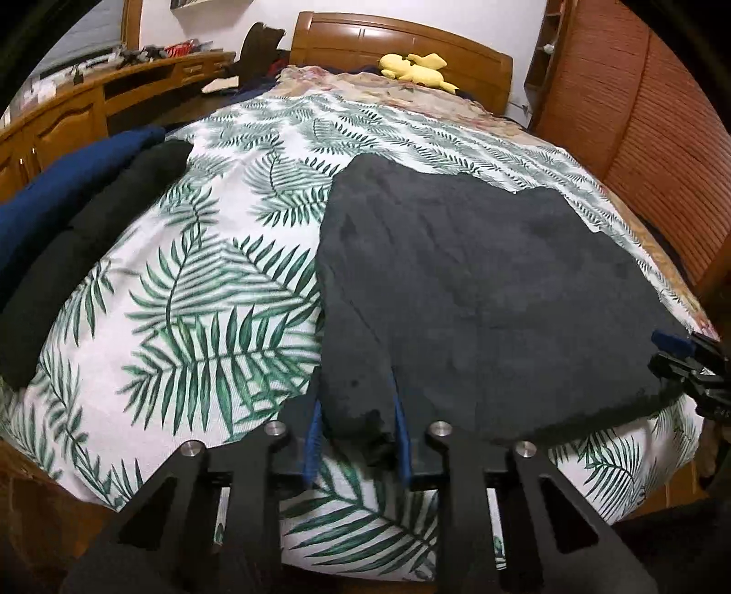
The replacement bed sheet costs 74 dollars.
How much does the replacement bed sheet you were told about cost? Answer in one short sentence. The replacement bed sheet costs 74 dollars.
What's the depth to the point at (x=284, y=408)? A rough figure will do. 9 cm.
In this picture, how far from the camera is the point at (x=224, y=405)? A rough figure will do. 10 cm.
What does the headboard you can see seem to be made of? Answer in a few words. Brown polished wood
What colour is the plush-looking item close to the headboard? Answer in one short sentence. The plush-looking item is yellow.
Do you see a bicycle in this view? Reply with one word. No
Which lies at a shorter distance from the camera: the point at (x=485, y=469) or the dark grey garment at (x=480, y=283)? The point at (x=485, y=469).
